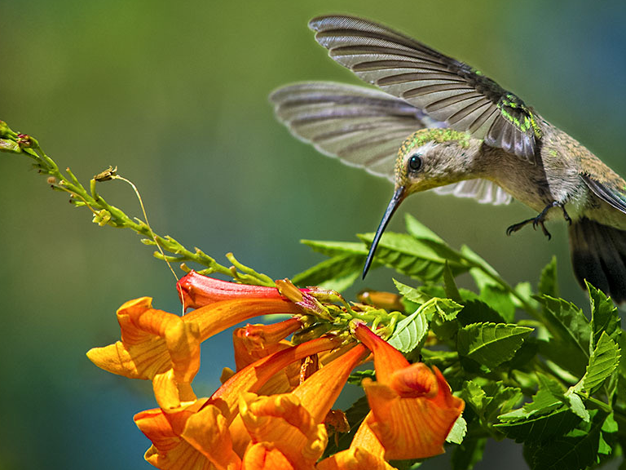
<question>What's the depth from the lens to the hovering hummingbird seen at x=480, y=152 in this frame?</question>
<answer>0.290 m</answer>
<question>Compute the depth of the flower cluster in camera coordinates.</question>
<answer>0.194 m</answer>
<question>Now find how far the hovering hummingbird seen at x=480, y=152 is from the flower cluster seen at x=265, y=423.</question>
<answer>0.126 m</answer>
